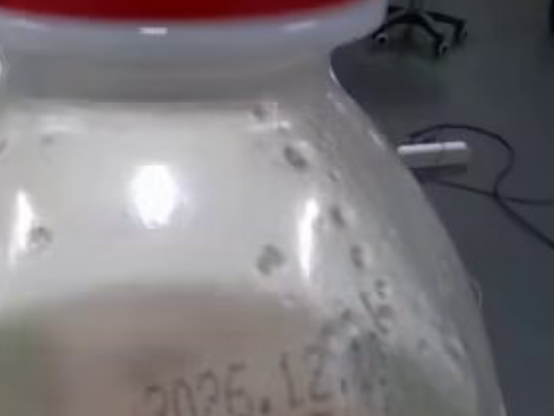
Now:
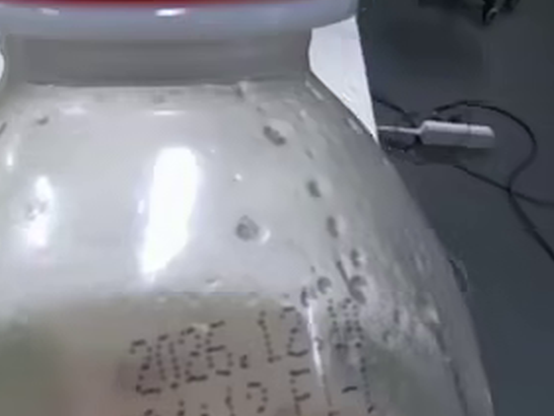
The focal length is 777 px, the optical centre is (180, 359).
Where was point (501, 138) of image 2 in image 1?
[477, 151]
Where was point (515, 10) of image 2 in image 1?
[465, 42]
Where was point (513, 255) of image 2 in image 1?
[513, 253]
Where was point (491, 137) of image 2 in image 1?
[467, 150]
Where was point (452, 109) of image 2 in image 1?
[424, 134]
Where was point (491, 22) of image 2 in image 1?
[444, 55]
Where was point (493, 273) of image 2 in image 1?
[496, 272]
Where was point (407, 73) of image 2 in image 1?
[372, 111]
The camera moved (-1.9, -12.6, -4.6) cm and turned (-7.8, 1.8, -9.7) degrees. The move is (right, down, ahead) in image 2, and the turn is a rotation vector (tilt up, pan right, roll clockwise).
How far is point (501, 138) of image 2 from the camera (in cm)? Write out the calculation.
Match in image 1: (477, 151)
Lens distortion: small
Corrected for the turn = (477, 151) rotated by (7.8, -1.8, 9.7) degrees = (502, 90)
Parallax in y = 90 - 138 = -48 px
Pixels from centre = 90 - 359 = -269 px
Depth = (focal length · move down - pixels from centre · move ahead) / parallax = (777 · (-12.6) - (-269) · (-4.6)) / (-48) = (-9790.2 - 1237.4) / (-48) = -11027.6 / (-48) = 229.7 cm
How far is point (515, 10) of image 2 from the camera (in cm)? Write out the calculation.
Match in image 1: (465, 42)
Lens distortion: small
Corrected for the turn = (465, 42) rotated by (7.8, -1.8, 9.7) degrees = (516, -29)
Parallax in y = -29 - 10 = -39 px
Pixels from centre = -29 - 359 = -388 px
Depth = (focal length · move down - pixels from centre · move ahead) / parallax = (777 · (-12.6) - (-388) · (-4.6)) / (-39) = (-9790.2 - 1784.8) / (-39) = -11575 / (-39) = 296.8 cm
